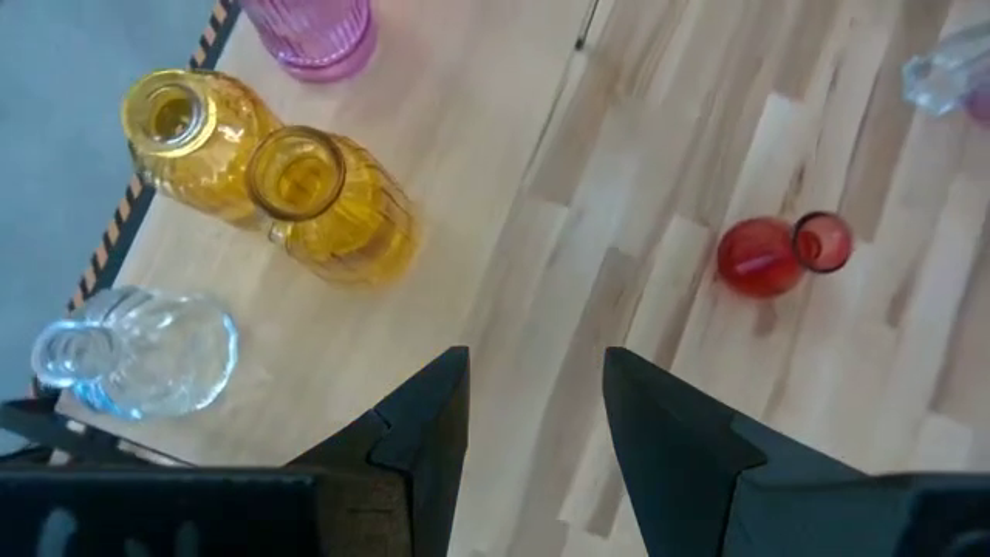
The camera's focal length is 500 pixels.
Query: What camera-frame translation would place the pink vase at pixel 317,33 exactly where the yellow vase at pixel 197,121 is (left/right, up/down, forward/back)?
Result: left by 2.5 cm, down by 6.7 cm, back by 6.4 cm
Query: Going by the photo, to move the yellow vase at pixel 197,121 to where the red vase at pixel 771,248 is, would you go right or left?
Result: right
Query: Please state whether the red vase at pixel 771,248 is down or up from the yellow vase at pixel 197,121 in the image frame.
Result: down
Query: What depth direction, closer to the camera or farther from it, takes the yellow vase at pixel 197,121 to the red vase at pixel 771,248?
Result: farther
